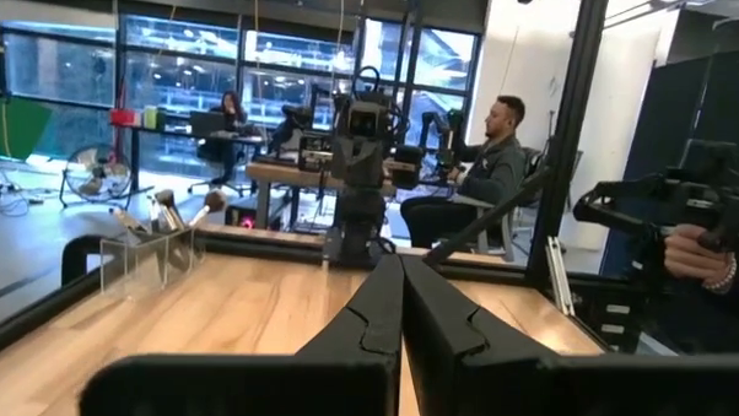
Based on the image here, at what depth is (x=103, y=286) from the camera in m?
0.543

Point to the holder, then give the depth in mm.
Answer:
[149,255], 578 mm

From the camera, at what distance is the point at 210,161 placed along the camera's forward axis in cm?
394.7

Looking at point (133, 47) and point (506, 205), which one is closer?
point (506, 205)

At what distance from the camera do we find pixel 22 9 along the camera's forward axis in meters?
4.080

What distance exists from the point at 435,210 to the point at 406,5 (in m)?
2.932

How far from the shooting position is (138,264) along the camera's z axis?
56.3cm

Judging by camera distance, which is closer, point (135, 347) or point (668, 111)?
point (135, 347)

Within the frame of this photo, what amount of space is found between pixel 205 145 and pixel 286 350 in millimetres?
3855

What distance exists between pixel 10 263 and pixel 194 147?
200.0cm

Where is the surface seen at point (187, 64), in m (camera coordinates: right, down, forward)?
(-1.929, -1.520, 4.159)

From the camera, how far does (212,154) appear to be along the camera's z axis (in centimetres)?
392.8

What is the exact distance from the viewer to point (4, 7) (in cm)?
407.9

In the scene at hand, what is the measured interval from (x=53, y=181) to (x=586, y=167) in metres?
5.154

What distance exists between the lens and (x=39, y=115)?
3.878 meters

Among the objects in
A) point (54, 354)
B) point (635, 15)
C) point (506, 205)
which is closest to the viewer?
point (54, 354)

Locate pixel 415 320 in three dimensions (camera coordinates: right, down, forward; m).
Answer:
(0.010, 0.024, 0.085)

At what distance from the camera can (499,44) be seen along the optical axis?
4.162 m
